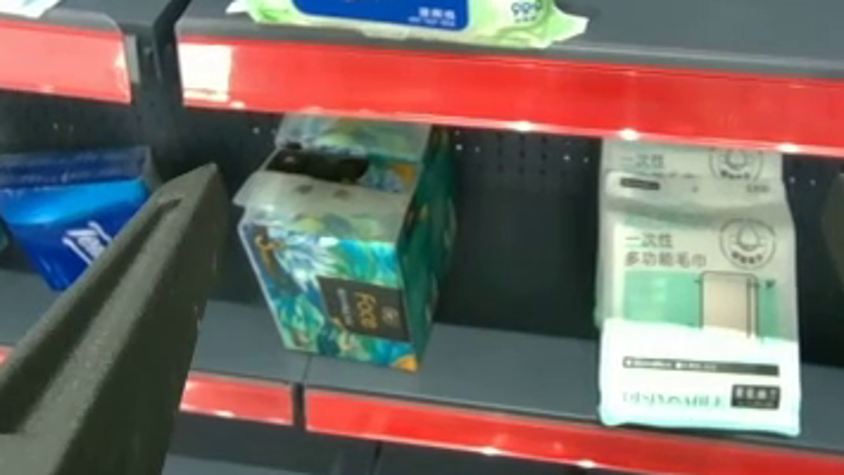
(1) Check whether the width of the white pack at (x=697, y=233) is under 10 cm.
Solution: nope
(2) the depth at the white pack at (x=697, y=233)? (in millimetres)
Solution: approx. 692 mm
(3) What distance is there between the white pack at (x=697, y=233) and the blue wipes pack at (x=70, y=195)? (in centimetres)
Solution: approx. 55.1 cm
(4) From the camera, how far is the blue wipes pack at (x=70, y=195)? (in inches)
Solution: approx. 26.7 in
